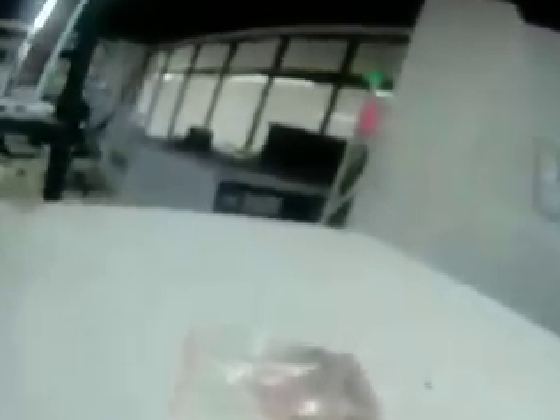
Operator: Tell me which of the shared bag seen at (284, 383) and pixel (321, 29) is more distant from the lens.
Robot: pixel (321, 29)
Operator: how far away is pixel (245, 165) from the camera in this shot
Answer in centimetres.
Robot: Roughly 246.4 cm from the viewpoint.
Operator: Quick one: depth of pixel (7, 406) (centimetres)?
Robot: 13.1 cm from the camera.
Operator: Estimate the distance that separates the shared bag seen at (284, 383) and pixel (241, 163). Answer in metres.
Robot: It comes to 2.285 m.
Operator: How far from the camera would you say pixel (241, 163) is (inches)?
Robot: 96.9 in, roughly.
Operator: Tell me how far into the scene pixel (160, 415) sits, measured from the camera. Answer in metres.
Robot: Roughly 0.167 m.
